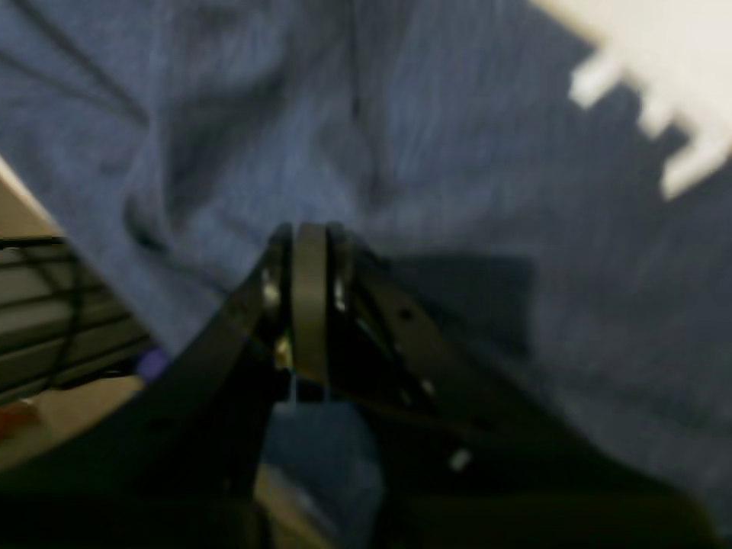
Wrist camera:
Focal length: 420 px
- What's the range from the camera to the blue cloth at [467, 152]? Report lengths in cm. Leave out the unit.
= 11.5
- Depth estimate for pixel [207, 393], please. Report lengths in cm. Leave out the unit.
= 6.2
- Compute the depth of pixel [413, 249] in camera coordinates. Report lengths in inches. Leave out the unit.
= 4.9
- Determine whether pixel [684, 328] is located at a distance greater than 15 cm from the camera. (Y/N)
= N.
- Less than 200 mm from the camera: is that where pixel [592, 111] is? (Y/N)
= Y.
